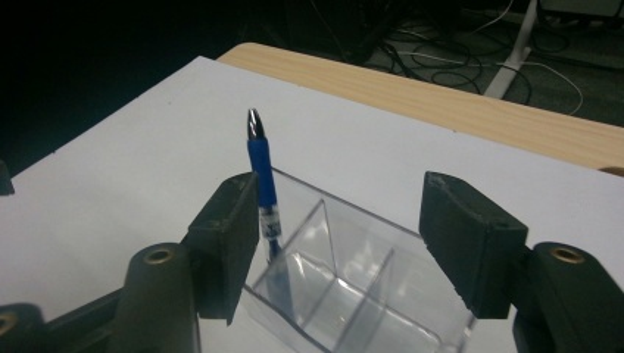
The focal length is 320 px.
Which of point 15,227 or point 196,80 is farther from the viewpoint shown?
point 196,80

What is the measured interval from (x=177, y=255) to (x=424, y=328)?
0.20 meters

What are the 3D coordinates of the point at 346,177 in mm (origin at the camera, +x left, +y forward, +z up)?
(-33, 301, -1)

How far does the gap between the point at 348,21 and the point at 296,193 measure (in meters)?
1.46

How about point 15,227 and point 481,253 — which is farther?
point 15,227

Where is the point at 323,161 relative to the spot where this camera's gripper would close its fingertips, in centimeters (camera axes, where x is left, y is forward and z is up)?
(-0.3, 20.7, 2.1)

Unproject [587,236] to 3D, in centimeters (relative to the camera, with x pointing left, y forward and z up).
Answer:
(-20.2, 23.2, -4.4)

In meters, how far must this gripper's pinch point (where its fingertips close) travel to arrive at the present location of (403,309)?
0.14

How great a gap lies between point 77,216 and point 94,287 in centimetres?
9.3

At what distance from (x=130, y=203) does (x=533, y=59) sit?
1.73 metres

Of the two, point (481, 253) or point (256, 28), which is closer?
point (481, 253)

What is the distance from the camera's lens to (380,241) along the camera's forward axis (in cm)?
15.9

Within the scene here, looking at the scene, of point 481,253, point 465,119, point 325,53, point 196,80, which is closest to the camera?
point 481,253

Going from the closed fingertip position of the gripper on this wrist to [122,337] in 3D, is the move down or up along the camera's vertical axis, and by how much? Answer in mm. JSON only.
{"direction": "down", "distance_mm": 17}

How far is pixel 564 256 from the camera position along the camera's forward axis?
0.06 metres

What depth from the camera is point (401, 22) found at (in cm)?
181.7

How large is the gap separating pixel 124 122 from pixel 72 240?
0.575 feet

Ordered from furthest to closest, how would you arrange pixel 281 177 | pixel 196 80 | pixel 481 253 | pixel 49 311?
pixel 196 80
pixel 49 311
pixel 281 177
pixel 481 253

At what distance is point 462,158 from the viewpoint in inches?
11.65

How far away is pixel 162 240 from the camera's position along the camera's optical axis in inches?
11.18

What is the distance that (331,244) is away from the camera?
0.18 meters

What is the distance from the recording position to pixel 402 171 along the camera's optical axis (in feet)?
0.97

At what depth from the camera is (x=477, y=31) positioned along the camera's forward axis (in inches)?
64.95

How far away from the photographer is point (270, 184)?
0.573ft

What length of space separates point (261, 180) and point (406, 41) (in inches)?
69.61

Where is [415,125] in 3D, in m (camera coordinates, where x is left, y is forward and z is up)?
(-0.109, 0.333, 0.052)

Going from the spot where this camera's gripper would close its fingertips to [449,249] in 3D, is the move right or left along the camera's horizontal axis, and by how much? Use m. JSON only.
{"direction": "right", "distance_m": 0.027}
